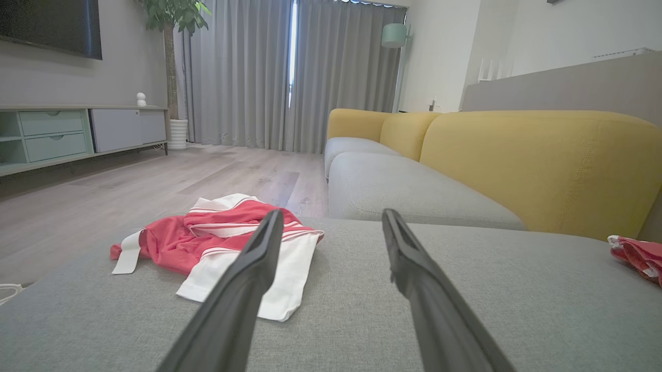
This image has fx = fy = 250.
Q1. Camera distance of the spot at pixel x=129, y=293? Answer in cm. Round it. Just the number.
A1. 27

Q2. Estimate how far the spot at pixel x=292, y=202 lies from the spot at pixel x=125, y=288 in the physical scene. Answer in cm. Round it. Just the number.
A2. 141

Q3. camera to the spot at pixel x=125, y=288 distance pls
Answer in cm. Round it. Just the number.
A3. 28

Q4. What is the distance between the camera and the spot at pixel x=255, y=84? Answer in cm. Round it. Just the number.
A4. 352

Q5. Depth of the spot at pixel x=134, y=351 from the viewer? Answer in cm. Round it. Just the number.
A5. 21

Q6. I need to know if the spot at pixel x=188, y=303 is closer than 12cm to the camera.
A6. no

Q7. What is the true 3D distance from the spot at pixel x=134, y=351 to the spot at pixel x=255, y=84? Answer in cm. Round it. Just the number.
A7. 383

